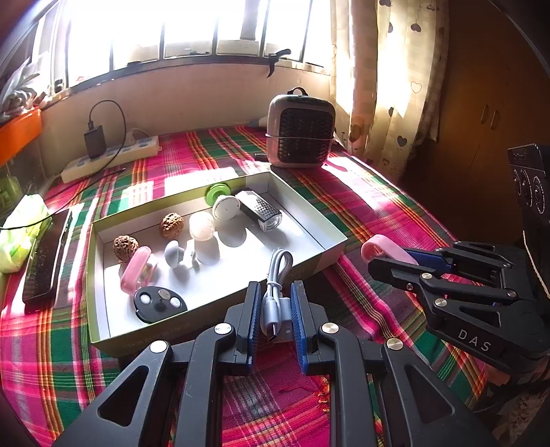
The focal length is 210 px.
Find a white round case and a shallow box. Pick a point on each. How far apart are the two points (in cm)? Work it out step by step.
White round case: at (226, 207), depth ≈ 23.7 cm
Shallow box: at (328, 226), depth ≈ 21.8 cm
Offset across the image ≈ 11.4 cm
Depth offset = 23.7 - 21.8 = 1.9 cm
Distance = √(offset across the image² + depth offset²) = √(11.4² + 1.9²) = 11.6 cm
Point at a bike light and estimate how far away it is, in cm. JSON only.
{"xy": [261, 210], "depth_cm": 23.8}
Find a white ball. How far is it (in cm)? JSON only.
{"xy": [202, 225], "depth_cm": 21.1}
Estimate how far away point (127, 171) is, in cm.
32.5
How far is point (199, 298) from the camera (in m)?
0.17
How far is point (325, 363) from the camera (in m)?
0.07
